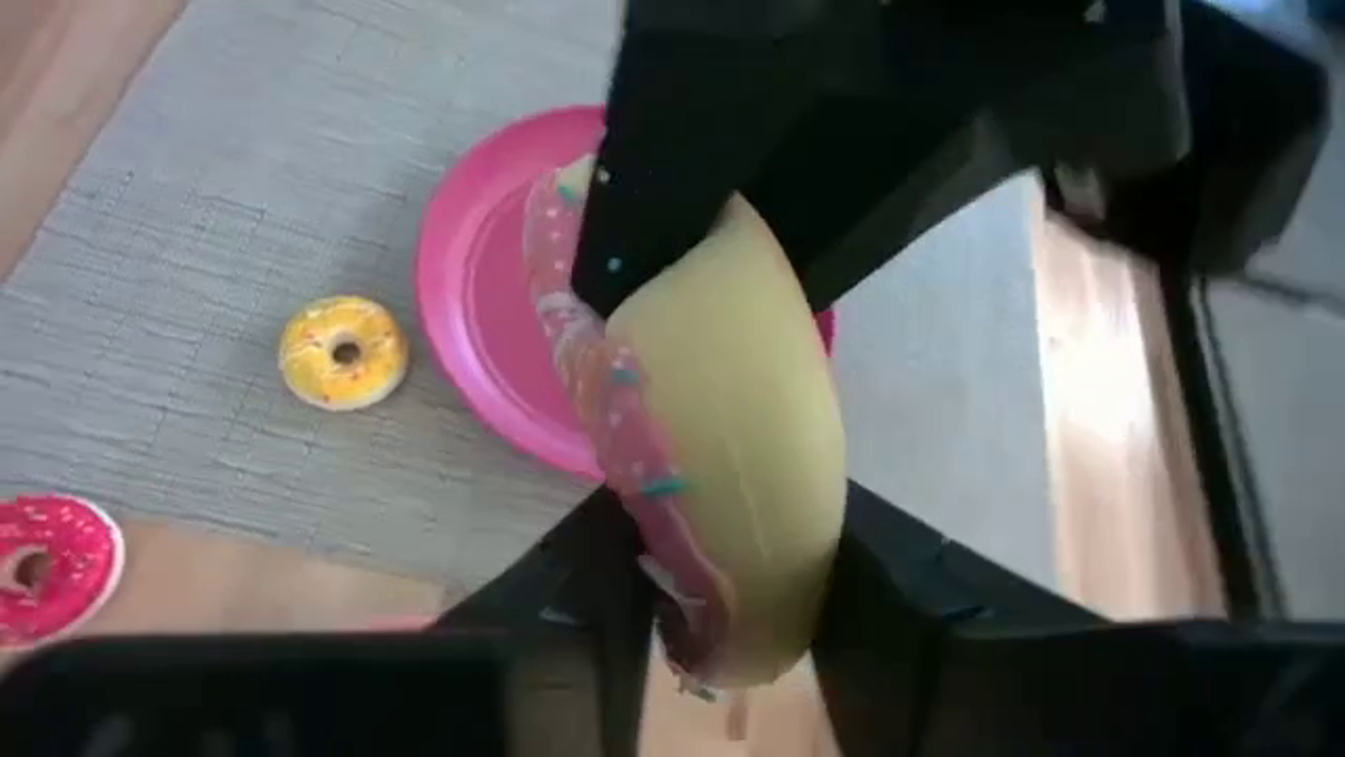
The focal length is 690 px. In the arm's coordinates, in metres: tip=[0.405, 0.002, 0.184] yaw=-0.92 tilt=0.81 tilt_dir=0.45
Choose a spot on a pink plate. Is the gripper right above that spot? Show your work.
Pink plate: at (492, 350)
Spot straight below the gripper: (732, 495)
Gap right in the picture ~ -0.051 m
Gap up in the picture ~ 0.111 m
Picture right, in the arm's axes = (cos(yaw), sin(yaw)) = (cos(-0.92), sin(-0.92)) = (0.606, -0.796)
Picture up, in the arm's axes = (-sin(yaw), cos(yaw)) = (0.796, 0.606)
Move = gap right * picture right + gap up * picture up = -0.051 * (0.606, -0.796) + 0.111 * (0.796, 0.606) = (0.057, 0.108) m
Target = tip + move = (0.405, 0.002) + (0.057, 0.108) = (0.462, 0.110) m
Length of the move = sqrt(0.057**2 + 0.108**2) = 0.122 m
Lined up (within 0.02 m)? 0.122 >= 0.02, so no
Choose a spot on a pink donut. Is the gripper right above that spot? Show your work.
Pink donut: at (64, 549)
Spot straight below the gripper: (732, 495)
Gap right in the picture ~ -0.184 m
Gap up in the picture ~ 0.013 m, ignoring height (the point only appears below the landing spot because of the viewpoint)
Picture right, in the arm's axes = (cos(yaw), sin(yaw)) = (cos(-0.92), sin(-0.92)) = (0.606, -0.796)
Picture up, in the arm's axes = (-sin(yaw), cos(yaw)) = (0.796, 0.606)
Move = gap right * picture right + gap up * picture up = -0.184 * (0.606, -0.796) + 0.013 * (0.796, 0.606) = (-0.101, 0.154) m
Target = tip + move = (0.405, 0.002) + (-0.101, 0.154) = (0.304, 0.156) m
Length of the move = sqrt((-0.101)**2 + 0.154**2) = 0.184 m
Lined up (within 0.02 m)? 0.184 >= 0.02, so no
